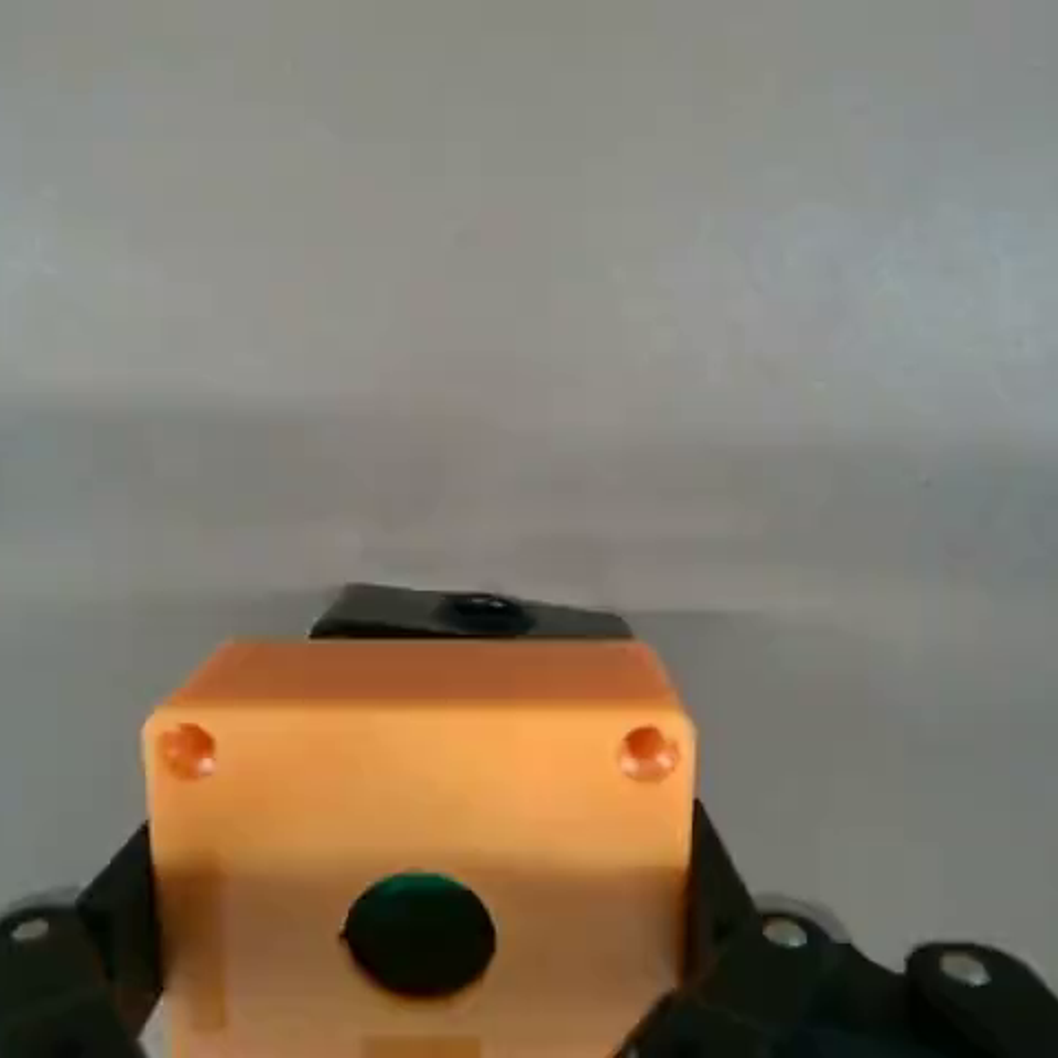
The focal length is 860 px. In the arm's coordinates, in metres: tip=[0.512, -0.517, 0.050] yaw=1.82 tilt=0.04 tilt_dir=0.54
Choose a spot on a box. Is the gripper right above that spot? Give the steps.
Box: at (422, 882)
Where the gripper would land: (439, 818)
Gap right in the image ≈ 0.000 m
Gap up in the image ≈ 0.009 m (measured in the arm's xy plane; from this camera angle, the point appears below the landing spot)
Image right, in the arm's axes = (cos(yaw), sin(yaw)) = (cos(1.82), sin(1.82)) = (-0.247, 0.969)
Image up, in the arm's axes = (-sin(yaw), cos(yaw)) = (-0.969, -0.247)
Move = gap right · image right + gap up · image up = 0.000 · (-0.247, 0.969) + 0.009 · (-0.969, -0.247) = (-0.009, -0.002) m
Target = tip + move = (0.512, -0.517) + (-0.009, -0.002) = (0.503, -0.519) m
Distance to move = √((-0.009)² + (-0.002)²) = 0.009 m
Lined up (within 0.02 m)? 0.009 < 0.02, so yes
